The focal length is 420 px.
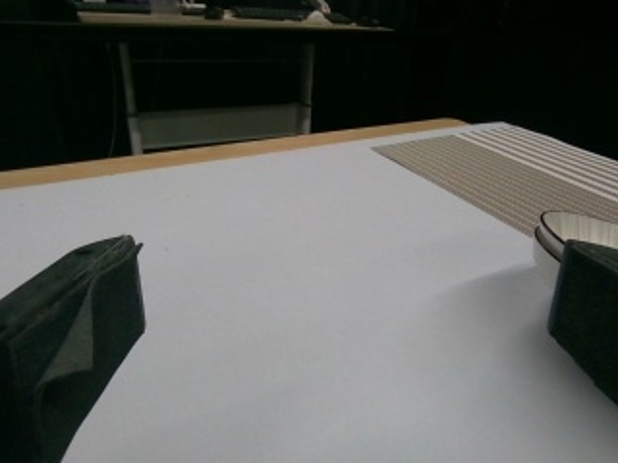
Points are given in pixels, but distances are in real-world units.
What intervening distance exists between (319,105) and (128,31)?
0.99m

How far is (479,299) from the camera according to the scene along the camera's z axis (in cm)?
28.7

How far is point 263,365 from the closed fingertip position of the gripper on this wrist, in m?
0.13

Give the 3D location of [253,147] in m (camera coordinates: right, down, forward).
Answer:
(-0.070, -0.106, 0.530)

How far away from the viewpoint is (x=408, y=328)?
10.12 inches

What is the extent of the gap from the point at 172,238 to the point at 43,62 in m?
1.34

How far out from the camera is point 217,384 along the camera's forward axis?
0.21 metres

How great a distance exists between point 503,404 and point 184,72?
5.467ft

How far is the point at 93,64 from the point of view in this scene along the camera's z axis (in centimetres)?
147.4

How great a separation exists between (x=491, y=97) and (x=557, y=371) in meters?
1.14

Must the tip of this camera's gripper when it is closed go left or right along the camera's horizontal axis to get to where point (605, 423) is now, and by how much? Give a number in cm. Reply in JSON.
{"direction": "right", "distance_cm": 13.9}

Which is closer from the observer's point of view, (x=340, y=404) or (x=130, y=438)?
(x=130, y=438)

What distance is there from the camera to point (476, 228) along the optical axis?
0.37 meters

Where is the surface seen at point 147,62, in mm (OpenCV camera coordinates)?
(-573, -601, 1479)

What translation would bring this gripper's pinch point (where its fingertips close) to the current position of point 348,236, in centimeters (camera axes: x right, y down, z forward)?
(2.4, -0.4, 23.5)

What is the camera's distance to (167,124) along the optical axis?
65.24 inches

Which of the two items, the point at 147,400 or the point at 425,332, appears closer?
the point at 147,400

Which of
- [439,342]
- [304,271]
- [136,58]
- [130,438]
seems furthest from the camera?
[136,58]

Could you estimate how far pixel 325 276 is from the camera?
0.976 ft

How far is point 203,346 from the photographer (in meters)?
0.23

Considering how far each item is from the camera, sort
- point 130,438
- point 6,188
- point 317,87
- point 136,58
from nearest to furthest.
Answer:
1. point 130,438
2. point 6,188
3. point 136,58
4. point 317,87

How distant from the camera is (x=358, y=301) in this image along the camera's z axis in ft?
0.91

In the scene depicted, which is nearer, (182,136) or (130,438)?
(130,438)

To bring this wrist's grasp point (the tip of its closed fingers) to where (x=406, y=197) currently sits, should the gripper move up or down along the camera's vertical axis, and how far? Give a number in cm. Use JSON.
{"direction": "up", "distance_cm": 4.1}

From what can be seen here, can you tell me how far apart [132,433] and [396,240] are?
0.778 ft

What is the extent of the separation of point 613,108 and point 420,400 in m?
0.94

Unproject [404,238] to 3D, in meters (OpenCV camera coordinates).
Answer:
(0.080, 0.006, 0.351)
